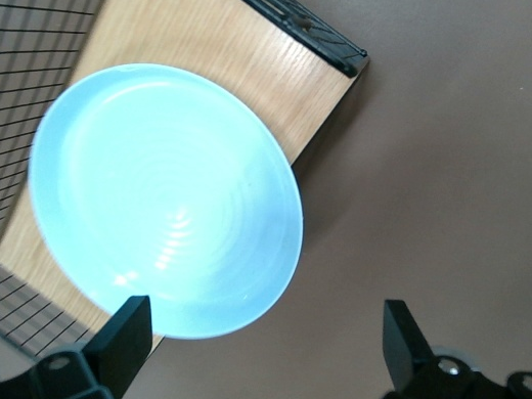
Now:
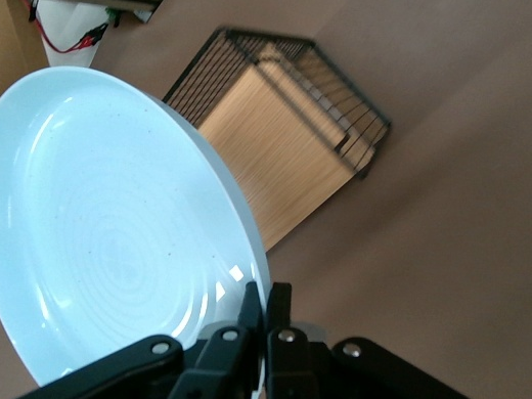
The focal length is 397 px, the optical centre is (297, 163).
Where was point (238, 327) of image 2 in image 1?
on the gripper
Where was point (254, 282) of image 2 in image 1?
on the gripper
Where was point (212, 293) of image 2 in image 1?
moved
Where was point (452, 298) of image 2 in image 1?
[488, 283]
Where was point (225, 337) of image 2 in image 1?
on the gripper
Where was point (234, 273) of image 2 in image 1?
moved
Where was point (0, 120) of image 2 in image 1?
moved
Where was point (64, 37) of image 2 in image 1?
out of view
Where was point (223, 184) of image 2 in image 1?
moved
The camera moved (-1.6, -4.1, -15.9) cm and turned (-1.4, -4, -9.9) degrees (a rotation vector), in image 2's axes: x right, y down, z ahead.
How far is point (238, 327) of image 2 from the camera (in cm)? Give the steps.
Same point in image 1: it moves with the camera, so can't triangulate
Estimated depth: about 12.1 cm
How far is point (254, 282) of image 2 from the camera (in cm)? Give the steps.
Same point in image 1: it moves with the camera, so can't triangulate
Estimated depth: about 15.5 cm
